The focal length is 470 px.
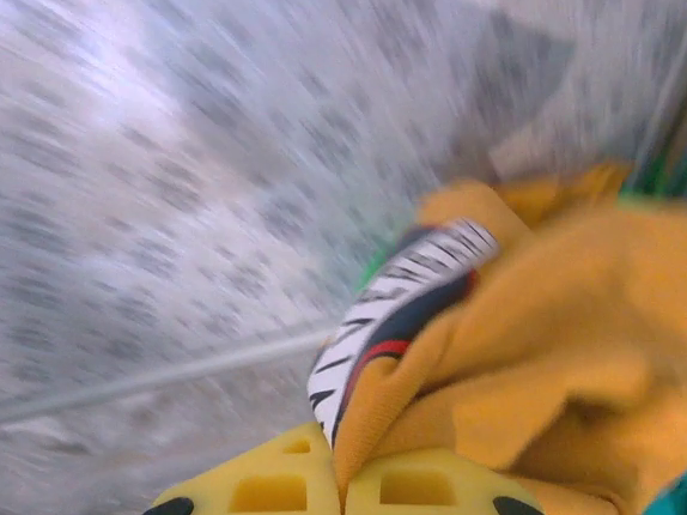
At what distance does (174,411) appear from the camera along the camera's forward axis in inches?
19.16

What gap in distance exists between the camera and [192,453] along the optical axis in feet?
1.50

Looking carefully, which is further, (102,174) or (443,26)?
(102,174)

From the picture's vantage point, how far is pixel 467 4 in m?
0.26

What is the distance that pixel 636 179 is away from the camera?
0.40 metres

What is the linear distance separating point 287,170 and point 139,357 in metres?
0.32

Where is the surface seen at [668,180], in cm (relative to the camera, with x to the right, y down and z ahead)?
(26.2, -6.2, 37.9)

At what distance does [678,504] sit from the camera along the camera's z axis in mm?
288

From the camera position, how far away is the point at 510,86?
30.8 centimetres

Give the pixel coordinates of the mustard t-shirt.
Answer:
[575,340]

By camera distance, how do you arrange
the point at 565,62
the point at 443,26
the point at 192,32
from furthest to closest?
1. the point at 565,62
2. the point at 443,26
3. the point at 192,32

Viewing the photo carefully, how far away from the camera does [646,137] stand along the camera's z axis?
1.202 ft

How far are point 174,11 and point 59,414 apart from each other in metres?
0.48

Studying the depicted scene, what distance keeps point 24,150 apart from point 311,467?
0.31 m

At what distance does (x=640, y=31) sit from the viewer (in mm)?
291

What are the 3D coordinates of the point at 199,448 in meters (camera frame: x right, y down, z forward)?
(-0.144, 0.191, 0.458)

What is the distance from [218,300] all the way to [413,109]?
0.853ft

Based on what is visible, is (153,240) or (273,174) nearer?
(273,174)
